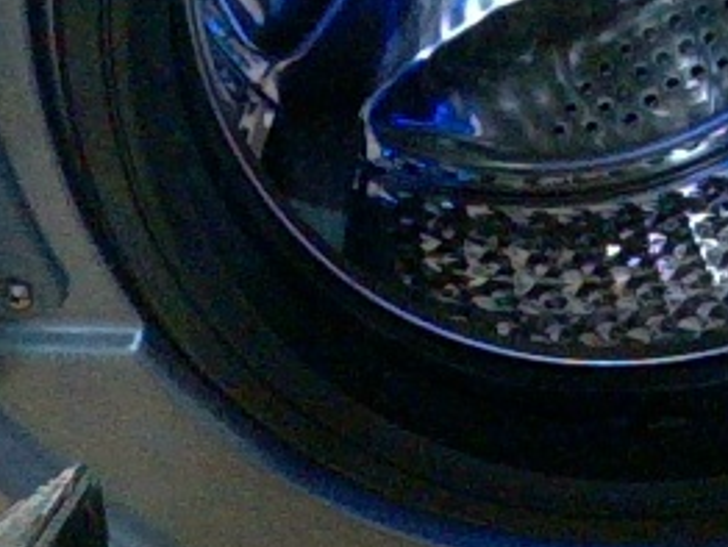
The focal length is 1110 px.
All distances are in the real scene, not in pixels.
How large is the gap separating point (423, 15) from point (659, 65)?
16.9cm

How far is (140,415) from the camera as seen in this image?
1.258 feet

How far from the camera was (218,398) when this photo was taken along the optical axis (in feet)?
1.270

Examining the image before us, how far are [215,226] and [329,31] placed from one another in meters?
0.450

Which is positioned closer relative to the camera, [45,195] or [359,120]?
[45,195]

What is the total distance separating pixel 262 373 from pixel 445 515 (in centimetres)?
9.4

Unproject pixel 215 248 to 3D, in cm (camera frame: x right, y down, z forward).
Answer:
(-4.8, -0.8, 36.5)

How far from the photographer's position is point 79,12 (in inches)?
12.06

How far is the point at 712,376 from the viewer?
18.09 inches

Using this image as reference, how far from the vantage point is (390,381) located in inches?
16.80

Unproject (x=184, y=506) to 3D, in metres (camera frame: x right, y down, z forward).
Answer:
(-0.065, 0.085, 0.406)

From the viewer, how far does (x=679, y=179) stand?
0.722m

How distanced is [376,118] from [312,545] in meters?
0.418

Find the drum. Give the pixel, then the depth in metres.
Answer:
(665, 154), 0.750 metres

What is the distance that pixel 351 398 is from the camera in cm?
40.1

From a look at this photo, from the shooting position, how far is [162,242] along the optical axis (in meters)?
0.350

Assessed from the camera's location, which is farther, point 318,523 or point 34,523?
point 318,523

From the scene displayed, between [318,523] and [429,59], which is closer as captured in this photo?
[318,523]
